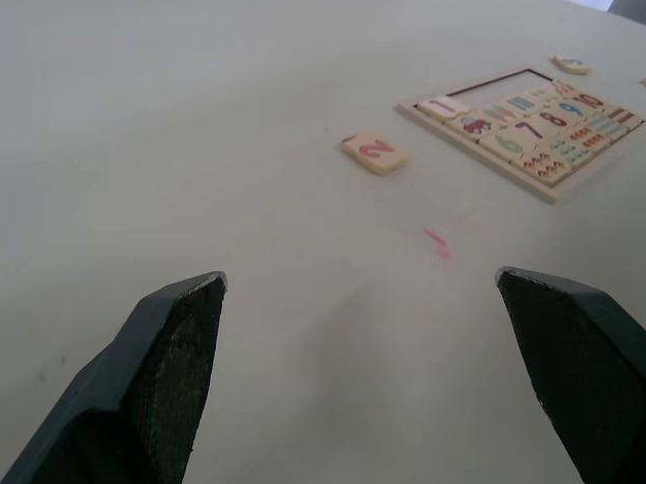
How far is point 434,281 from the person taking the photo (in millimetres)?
176

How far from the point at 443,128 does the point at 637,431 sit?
0.241 metres

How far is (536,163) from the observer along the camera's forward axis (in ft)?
0.834

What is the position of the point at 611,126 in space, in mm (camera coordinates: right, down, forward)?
(228, -91, 315)

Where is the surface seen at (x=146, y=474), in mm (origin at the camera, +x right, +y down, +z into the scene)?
(-26, 34, 59)

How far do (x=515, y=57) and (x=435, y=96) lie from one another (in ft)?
0.577

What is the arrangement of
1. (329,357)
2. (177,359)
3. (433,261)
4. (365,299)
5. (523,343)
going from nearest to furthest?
(177,359), (523,343), (329,357), (365,299), (433,261)

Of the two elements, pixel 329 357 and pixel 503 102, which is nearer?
pixel 329 357

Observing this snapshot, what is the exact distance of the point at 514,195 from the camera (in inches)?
9.26

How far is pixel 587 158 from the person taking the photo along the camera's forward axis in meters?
0.272

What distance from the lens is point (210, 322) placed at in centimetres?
9.0

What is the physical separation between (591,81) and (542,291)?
1.401ft

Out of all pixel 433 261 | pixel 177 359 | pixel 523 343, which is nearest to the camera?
pixel 177 359

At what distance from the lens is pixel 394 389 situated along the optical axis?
136 mm

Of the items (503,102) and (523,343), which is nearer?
(523,343)

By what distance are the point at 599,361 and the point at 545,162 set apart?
0.226 m

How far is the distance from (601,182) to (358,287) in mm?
199

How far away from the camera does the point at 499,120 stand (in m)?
0.290

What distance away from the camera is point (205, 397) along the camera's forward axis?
0.087 m

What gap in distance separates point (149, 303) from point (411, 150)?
0.212m

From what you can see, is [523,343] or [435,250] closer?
[523,343]

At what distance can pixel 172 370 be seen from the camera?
0.222 ft

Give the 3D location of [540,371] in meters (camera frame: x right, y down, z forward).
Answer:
(0.045, 0.027, 0.083)
